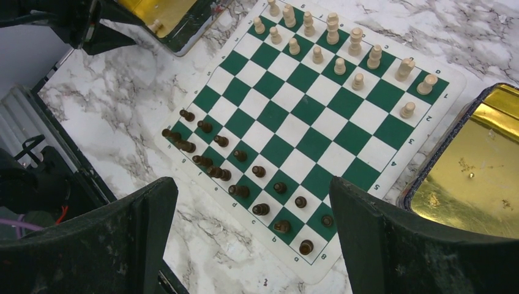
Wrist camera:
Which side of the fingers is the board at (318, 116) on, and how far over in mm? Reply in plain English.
With respect to the gripper tips, the lateral displacement of the board is 87 millimetres right.
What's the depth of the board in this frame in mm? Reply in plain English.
In this image, the depth of the board is roughly 378 millimetres.
